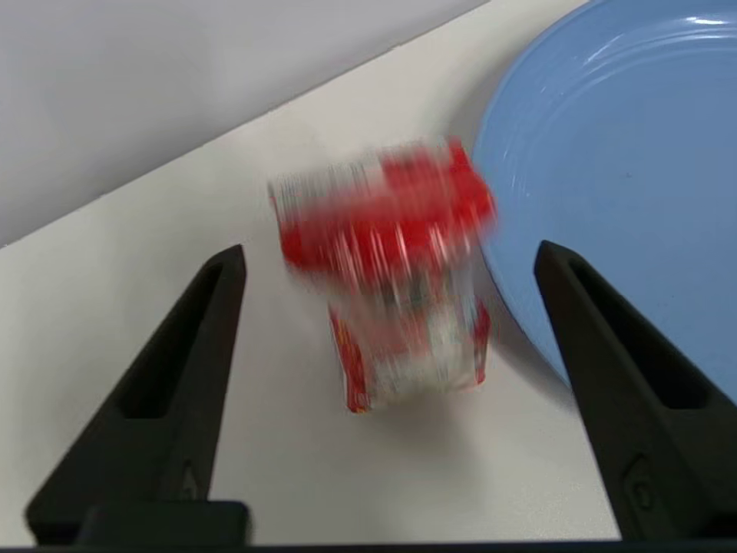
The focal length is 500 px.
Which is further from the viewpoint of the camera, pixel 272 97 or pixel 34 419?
pixel 272 97

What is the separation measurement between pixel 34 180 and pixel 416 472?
0.21 meters

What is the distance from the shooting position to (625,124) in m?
0.21

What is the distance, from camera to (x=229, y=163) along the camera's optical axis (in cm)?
23.4

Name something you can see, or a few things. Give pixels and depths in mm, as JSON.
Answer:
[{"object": "small red-and-white milk carton", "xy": [397, 285], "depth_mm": 115}]

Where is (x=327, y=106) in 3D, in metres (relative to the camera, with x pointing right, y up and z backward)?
(-0.020, 0.082, -0.240)

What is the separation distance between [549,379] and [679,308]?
53 millimetres

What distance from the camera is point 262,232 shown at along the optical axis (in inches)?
8.50

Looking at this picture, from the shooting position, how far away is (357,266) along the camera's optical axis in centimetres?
11.3

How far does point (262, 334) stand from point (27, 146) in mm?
130

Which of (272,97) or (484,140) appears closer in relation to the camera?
(484,140)

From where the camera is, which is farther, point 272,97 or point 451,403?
point 272,97

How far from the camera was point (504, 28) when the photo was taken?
0.25 m

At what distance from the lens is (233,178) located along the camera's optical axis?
0.23m

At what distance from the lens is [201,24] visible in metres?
0.20

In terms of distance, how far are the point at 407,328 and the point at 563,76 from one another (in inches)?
5.80

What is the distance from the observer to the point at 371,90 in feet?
0.79

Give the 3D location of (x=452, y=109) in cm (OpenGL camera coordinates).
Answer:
(3.8, 7.7, -22.9)
